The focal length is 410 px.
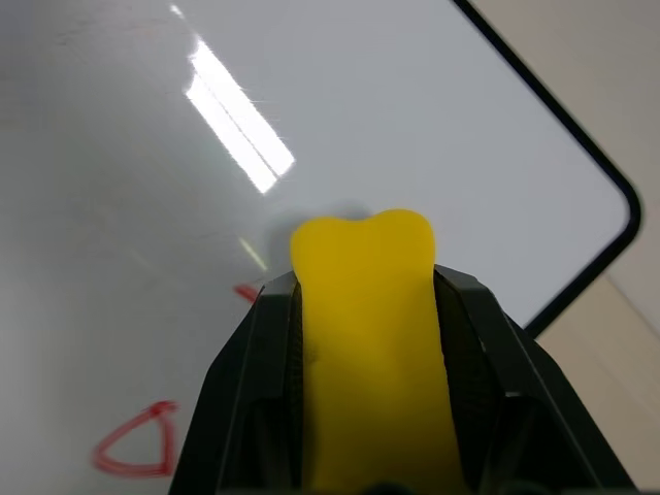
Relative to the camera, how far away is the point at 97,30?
0.122 m

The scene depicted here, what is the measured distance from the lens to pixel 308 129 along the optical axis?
124 millimetres

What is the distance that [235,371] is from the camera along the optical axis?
0.215ft

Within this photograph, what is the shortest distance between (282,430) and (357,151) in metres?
0.087

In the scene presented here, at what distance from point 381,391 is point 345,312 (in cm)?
1.8

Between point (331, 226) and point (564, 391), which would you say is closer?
point (564, 391)

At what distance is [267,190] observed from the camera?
121mm

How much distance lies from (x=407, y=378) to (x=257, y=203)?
6.6 centimetres

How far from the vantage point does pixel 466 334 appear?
7.3 centimetres

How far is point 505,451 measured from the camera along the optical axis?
6.4 cm

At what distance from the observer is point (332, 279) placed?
9.1cm

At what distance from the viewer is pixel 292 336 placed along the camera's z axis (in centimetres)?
7.4

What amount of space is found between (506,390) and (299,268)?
49 millimetres

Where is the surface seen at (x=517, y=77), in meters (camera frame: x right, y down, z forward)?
(0.061, -0.054, 0.128)

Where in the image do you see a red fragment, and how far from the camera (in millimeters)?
(246, 293), 115 millimeters

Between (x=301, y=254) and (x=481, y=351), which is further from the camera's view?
(x=301, y=254)

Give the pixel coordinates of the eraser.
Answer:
(369, 340)

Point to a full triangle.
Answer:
(135, 446)

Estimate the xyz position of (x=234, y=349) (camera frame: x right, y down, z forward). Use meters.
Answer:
(-0.015, 0.017, 0.070)
